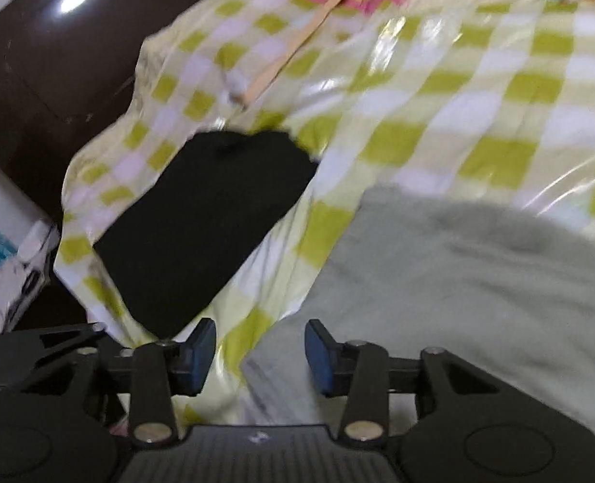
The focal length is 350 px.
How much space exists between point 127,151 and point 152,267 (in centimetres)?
38.8

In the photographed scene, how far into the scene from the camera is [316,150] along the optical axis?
1.253 ft

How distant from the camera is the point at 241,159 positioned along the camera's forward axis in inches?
15.69

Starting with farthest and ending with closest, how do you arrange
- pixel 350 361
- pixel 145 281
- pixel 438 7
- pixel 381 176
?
pixel 438 7
pixel 145 281
pixel 381 176
pixel 350 361

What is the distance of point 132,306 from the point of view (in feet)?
1.126

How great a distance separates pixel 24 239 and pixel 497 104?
39.60 inches

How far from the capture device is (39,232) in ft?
2.453

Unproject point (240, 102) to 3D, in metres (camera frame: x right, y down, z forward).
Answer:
(-0.085, -0.217, 0.528)

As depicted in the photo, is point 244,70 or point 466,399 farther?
point 244,70

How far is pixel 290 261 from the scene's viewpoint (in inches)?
11.97

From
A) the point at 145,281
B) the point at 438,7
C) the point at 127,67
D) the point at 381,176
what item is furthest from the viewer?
the point at 127,67

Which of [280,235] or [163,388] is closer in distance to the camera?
[163,388]

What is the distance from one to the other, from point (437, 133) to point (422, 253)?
0.469 feet

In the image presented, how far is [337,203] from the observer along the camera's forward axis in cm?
31.7

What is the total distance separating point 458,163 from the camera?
26.7 centimetres

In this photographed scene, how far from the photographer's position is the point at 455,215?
22.2 centimetres

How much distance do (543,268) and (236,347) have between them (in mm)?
230

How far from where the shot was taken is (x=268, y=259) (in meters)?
0.328

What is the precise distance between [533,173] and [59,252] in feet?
1.854

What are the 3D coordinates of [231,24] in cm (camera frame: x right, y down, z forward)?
(-11.9, -43.0, 61.0)

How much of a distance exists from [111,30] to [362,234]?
32.56 inches

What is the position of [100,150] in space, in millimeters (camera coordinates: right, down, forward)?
(-416, -195, 669)
